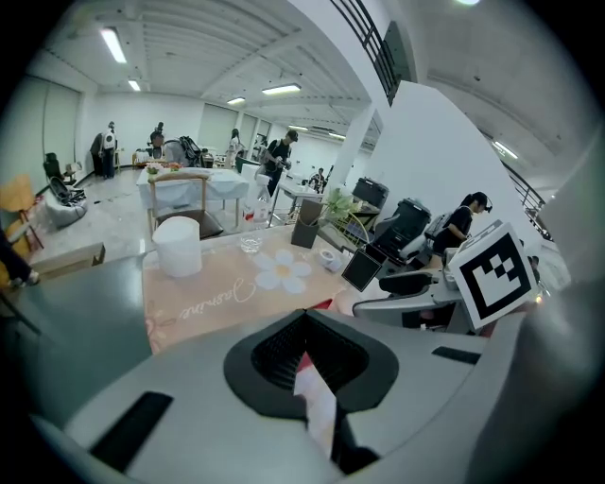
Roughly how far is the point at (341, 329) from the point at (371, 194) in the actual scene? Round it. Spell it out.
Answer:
Two hundred sixty-four centimetres
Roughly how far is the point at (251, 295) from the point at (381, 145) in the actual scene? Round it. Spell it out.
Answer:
Three hundred fifty-five centimetres
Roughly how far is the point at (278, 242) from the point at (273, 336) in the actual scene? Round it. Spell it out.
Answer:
Forty-four centimetres
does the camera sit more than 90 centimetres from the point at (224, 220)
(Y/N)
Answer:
Y
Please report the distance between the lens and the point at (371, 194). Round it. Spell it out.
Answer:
Two hundred twenty-nine centimetres
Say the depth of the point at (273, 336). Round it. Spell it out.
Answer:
Seven centimetres
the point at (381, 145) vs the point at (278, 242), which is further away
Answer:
The point at (381, 145)
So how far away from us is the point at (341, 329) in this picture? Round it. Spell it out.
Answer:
Seven centimetres
